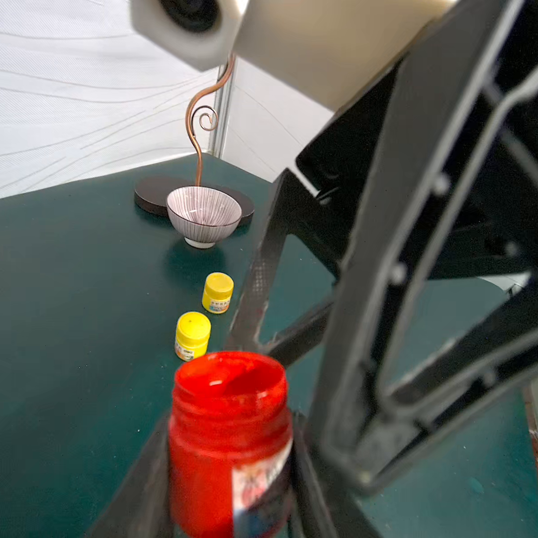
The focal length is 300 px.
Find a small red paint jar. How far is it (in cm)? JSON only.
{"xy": [230, 421], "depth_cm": 6.9}
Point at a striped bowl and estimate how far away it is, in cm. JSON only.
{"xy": [203, 210], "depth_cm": 48.4}
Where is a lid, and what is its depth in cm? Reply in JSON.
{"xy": [218, 283], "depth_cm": 34.5}
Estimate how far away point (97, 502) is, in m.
0.20
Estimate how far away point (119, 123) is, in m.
0.57
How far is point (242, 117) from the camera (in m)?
0.75
